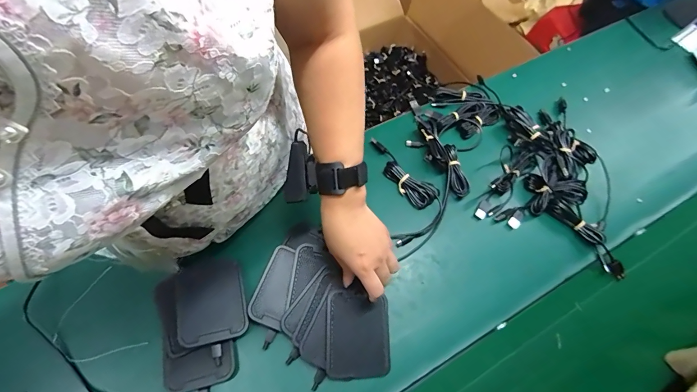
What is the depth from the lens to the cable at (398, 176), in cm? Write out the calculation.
Edges: (370, 142), (438, 196)
Actual span parallel to the image plane ≈ 13.5 cm
Span in the image = √((438 - 370)² + (196 - 142)²) = 87 px
Focal length ≈ 350 px
Depth = focal length · actual span / span in the image = 350 · 13.5 / 87 = 54.3 cm
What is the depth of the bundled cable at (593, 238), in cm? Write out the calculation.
Edges: (551, 203), (624, 276)
Actual span parallel to the image plane ≈ 15.2 cm
Span in the image = √((624 - 551)² + (276 - 203)²) = 103 px
Depth = focal length · actual span / span in the image = 350 · 15.2 / 103 = 51.7 cm
